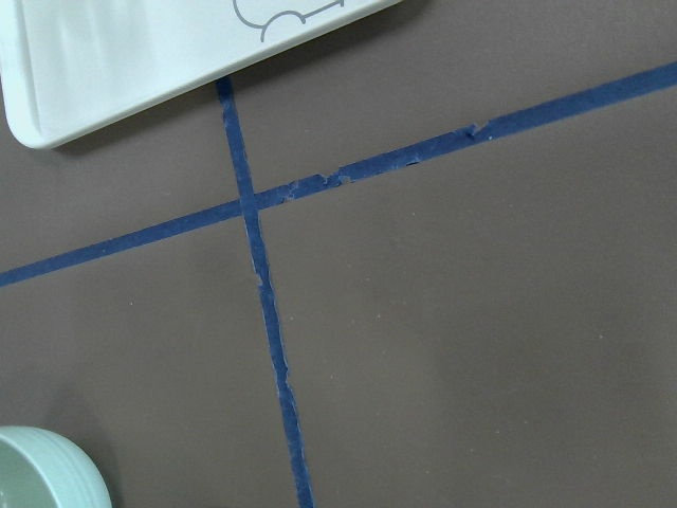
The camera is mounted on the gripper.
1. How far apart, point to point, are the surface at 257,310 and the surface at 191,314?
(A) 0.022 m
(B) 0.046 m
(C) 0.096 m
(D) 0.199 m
(B)
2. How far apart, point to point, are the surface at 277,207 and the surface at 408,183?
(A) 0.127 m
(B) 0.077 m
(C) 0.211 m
(B)
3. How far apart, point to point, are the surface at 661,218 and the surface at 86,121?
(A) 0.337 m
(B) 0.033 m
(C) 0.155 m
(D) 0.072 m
(A)
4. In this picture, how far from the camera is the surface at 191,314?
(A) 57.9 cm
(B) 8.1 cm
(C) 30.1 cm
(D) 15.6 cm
(C)
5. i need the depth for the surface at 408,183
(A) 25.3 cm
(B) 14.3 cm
(A)
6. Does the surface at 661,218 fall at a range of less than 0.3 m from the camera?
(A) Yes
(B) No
(A)
